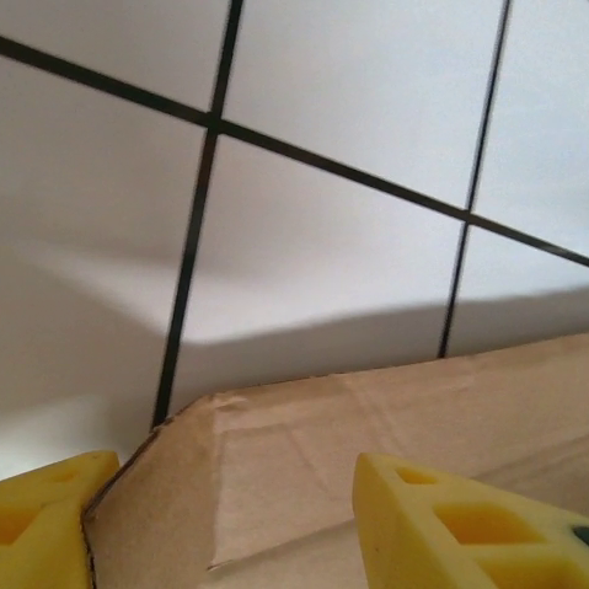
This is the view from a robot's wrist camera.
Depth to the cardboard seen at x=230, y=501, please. 0.127 m from the camera.
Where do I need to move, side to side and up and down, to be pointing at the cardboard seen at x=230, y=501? You'd go 0.001 m to the left and 0.032 m down.
